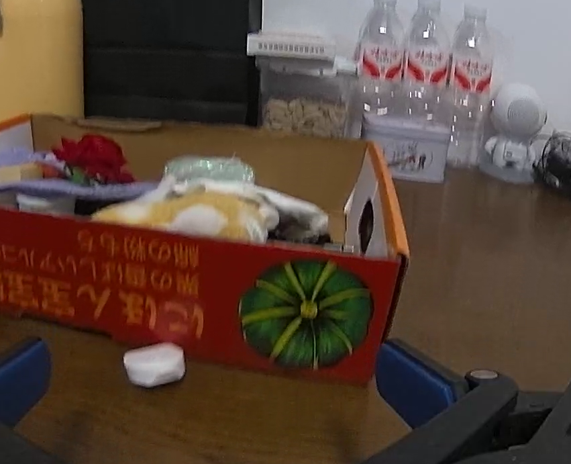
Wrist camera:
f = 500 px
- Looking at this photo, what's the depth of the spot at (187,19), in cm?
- roughly 55.2 cm
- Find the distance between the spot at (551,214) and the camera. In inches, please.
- roughly 20.6 in
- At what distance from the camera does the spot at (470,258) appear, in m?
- roughly 0.387 m
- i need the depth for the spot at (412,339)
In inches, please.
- roughly 10.8 in
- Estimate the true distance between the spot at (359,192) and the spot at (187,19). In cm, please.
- roughly 32.2 cm
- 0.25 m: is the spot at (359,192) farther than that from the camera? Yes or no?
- yes
